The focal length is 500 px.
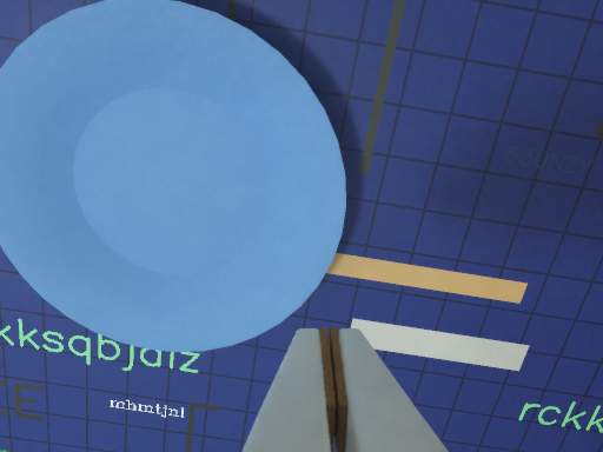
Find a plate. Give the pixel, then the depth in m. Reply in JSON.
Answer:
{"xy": [165, 175], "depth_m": 0.255}

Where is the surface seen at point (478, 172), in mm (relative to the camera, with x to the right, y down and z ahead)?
(91, -27, 254)

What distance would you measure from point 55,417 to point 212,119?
0.23m

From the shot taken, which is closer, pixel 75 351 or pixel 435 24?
pixel 435 24

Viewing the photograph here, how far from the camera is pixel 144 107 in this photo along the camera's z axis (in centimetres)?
24.2

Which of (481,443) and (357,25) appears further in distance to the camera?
(481,443)

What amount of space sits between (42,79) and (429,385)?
10.59 inches

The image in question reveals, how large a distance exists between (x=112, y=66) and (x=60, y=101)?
0.03 metres

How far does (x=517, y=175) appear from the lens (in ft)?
0.83

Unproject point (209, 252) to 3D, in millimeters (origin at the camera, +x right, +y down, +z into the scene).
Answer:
(-50, 14, 271)

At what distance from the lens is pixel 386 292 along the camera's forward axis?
28.2cm

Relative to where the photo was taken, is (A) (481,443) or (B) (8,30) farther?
(A) (481,443)

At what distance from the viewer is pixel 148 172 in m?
0.26

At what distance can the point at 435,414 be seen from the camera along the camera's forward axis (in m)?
0.32

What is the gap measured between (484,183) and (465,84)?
0.170 ft

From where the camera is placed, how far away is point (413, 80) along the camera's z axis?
0.24 meters

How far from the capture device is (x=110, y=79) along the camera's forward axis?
234 mm

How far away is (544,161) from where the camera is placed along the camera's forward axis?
251mm
